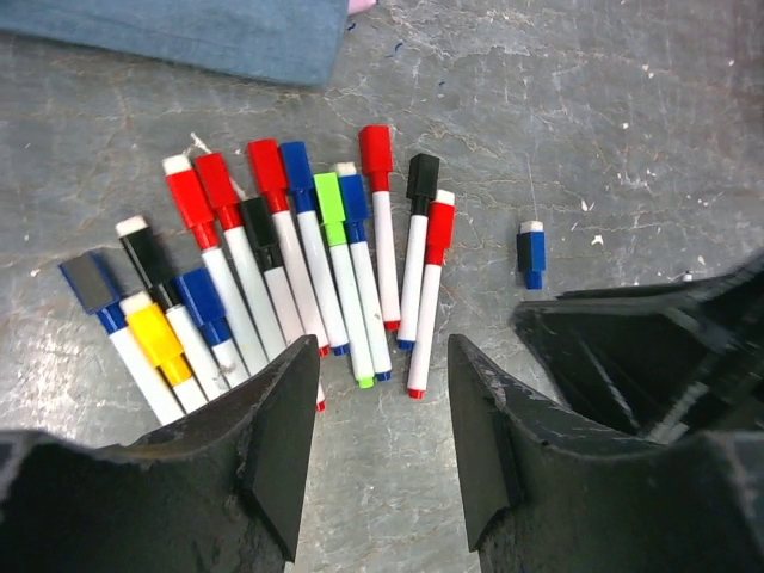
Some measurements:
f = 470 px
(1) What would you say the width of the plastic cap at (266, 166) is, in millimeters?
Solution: My estimate is 13 millimeters.
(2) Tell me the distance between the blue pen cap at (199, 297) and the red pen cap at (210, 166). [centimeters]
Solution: Roughly 5.7 centimeters.
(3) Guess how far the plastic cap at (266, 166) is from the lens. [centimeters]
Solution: Maybe 21.3 centimeters.
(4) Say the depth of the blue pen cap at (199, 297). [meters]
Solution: Roughly 0.198 meters from the viewpoint.
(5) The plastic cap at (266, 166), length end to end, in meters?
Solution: My estimate is 0.033 meters.
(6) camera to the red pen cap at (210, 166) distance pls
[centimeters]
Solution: I'd say 20.1 centimeters.
